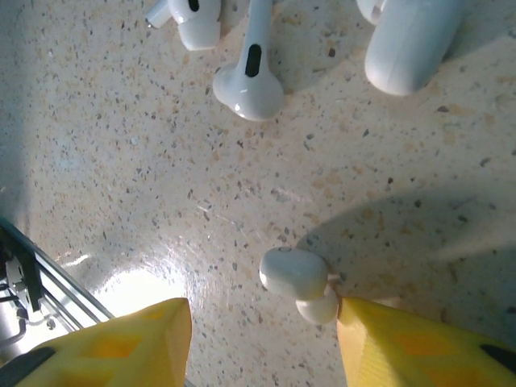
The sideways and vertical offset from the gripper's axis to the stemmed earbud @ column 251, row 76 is 0.3cm left and 6.4cm up.
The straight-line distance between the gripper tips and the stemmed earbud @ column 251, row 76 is 6.6cm.
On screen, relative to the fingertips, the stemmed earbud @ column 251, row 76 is higher.
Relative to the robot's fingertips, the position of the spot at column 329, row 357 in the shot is lower.
